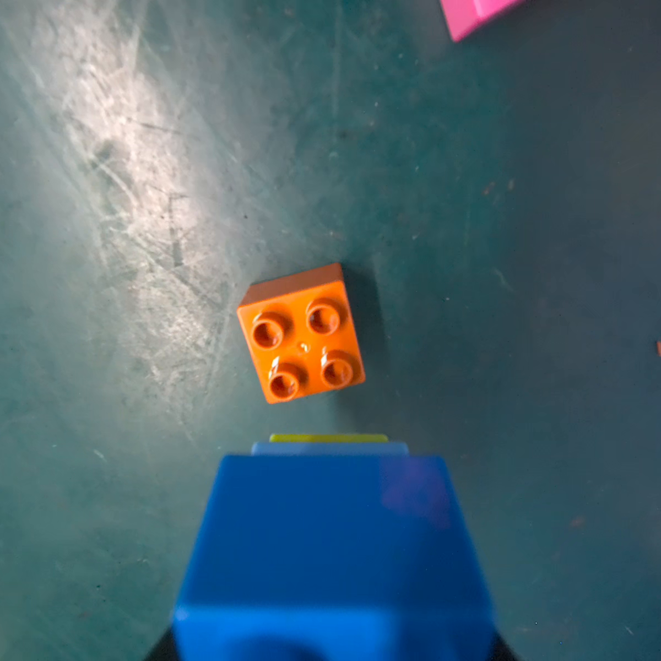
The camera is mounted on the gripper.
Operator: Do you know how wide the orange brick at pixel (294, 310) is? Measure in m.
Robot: 0.031 m
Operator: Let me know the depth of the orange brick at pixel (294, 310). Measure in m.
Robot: 0.109 m
